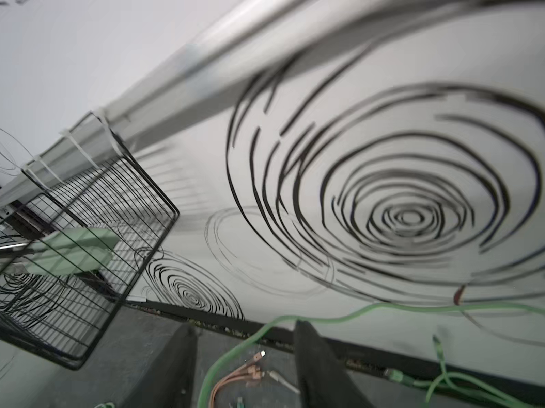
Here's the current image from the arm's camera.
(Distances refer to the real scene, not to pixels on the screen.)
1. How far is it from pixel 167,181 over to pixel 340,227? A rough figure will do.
227 mm
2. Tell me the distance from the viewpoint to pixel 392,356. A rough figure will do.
363 mm
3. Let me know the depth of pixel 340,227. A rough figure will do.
256 mm
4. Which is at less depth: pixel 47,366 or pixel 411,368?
Pixel 411,368
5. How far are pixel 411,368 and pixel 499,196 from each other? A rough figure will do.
271 mm
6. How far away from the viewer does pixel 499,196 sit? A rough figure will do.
187 mm
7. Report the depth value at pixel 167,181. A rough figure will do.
299 mm
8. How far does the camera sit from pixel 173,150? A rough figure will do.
254 mm
